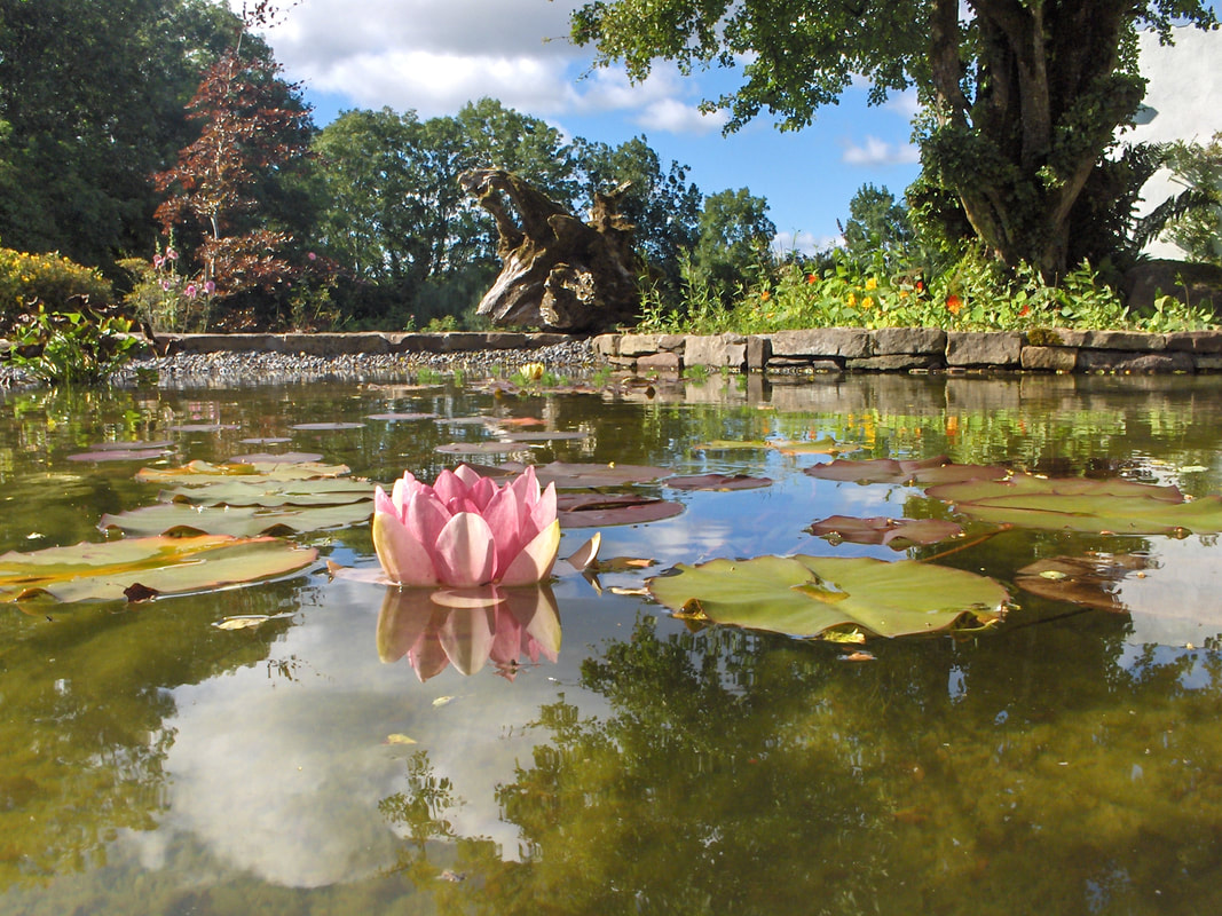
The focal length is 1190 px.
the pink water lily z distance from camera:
29 inches
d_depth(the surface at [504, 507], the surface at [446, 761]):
9 inches
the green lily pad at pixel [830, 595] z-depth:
28 inches
